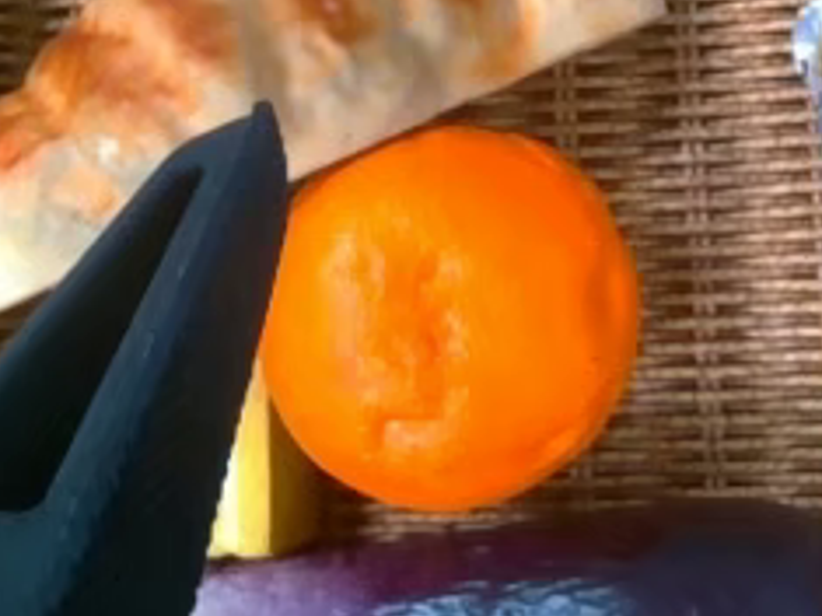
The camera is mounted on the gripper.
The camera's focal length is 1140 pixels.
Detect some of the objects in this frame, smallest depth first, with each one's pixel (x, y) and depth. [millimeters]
- orange fruit: [452, 320]; 183 mm
- yellow object: [271, 502]; 226 mm

